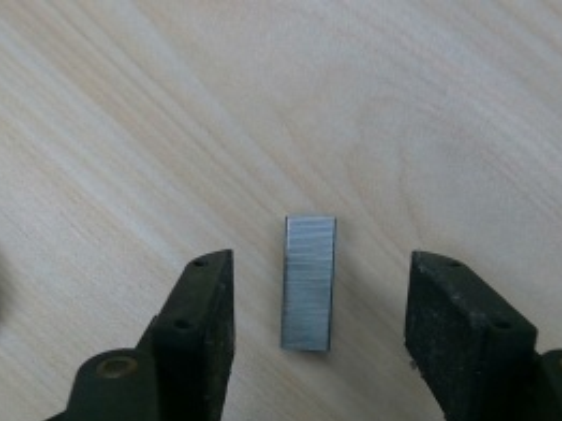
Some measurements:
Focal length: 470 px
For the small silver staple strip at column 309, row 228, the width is 0.5 inches.
